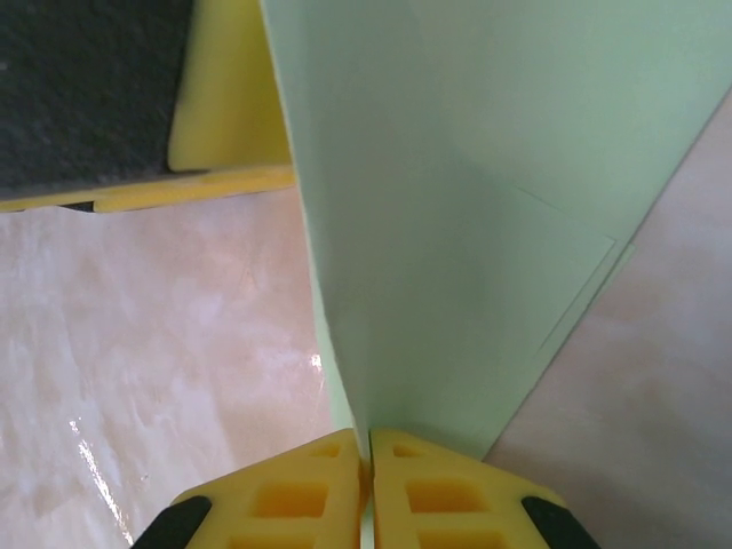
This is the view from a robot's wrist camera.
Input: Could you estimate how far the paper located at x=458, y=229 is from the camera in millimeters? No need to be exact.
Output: 90
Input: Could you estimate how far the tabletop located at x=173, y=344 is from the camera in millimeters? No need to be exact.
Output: 134
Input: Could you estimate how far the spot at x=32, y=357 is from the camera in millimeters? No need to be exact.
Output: 179
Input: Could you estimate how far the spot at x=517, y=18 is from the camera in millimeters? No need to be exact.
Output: 84
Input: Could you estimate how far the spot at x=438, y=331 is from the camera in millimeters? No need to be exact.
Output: 91
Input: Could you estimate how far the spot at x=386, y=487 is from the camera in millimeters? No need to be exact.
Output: 66
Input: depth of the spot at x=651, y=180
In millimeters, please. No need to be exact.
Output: 74
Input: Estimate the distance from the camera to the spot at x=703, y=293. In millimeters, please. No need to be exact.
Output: 70
